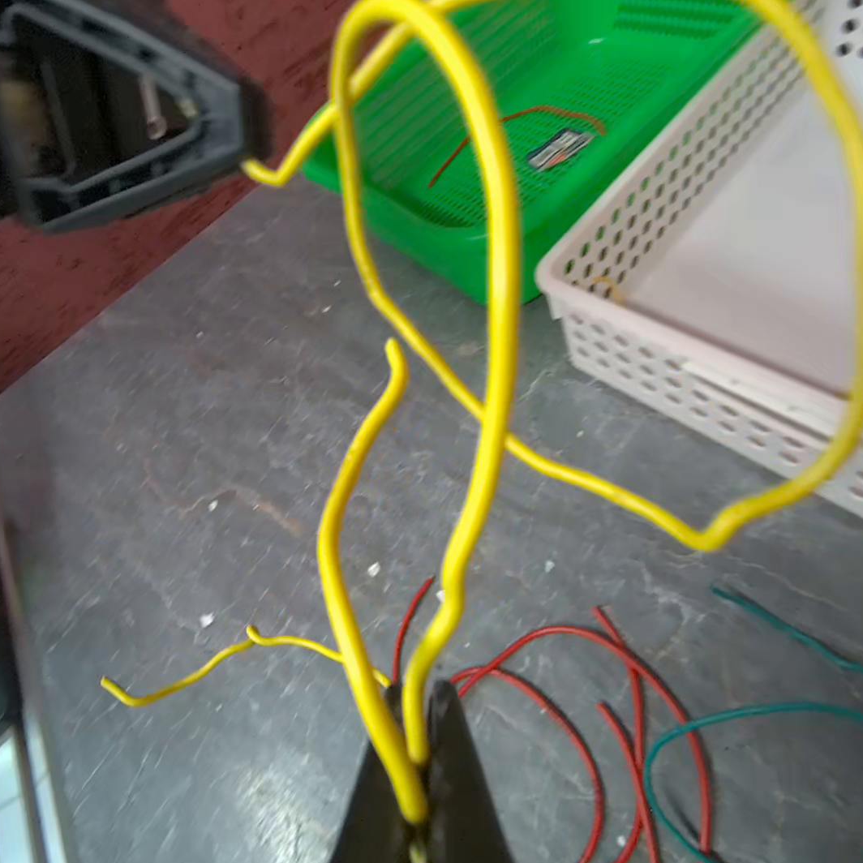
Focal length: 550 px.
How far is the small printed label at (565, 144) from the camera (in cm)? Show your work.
Physical span ≈ 5.4 cm
Opposite edges: (534, 168), (582, 131)
Span in the image = √((582 - 534)² + (168 - 131)²) = 61 px
Distance = focal length × physical span / span in the image = 550 × 5.4 / 61 = 48.7 cm
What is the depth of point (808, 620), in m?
0.25
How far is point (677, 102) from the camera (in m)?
0.33
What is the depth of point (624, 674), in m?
0.26
